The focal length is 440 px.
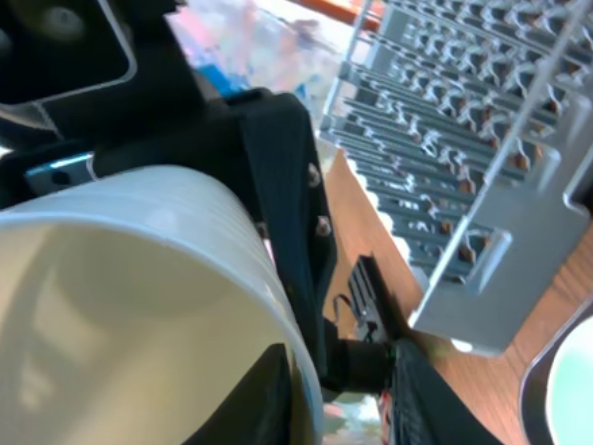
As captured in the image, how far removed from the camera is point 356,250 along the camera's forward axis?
29.60 inches

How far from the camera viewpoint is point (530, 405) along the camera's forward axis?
336mm

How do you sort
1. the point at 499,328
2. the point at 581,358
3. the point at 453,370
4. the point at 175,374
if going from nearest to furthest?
1. the point at 175,374
2. the point at 581,358
3. the point at 499,328
4. the point at 453,370

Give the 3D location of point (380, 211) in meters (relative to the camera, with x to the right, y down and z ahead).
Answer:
(0.100, -0.013, 0.506)

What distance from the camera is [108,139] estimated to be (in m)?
0.153

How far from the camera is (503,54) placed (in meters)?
0.443

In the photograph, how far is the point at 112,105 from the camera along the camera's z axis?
14.6cm

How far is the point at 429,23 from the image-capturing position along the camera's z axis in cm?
61.5

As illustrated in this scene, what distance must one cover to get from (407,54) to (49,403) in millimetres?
653

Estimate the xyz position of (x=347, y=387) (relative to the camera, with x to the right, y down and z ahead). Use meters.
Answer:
(0.060, 0.193, 0.508)

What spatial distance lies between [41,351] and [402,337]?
0.505 meters

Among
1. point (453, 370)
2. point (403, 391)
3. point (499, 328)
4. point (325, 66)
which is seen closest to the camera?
point (403, 391)

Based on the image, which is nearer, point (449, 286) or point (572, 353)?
point (572, 353)

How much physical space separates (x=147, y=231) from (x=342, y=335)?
0.663 meters

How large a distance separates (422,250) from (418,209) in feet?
0.193

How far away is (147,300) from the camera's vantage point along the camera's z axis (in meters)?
0.131

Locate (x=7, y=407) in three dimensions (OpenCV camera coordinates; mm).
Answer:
(-62, 40, 100)

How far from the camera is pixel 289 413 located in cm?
8.3

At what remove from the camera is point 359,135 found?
0.705 metres

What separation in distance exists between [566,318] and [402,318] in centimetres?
25.4

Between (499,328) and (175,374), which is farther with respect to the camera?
(499,328)

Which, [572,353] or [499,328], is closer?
[572,353]
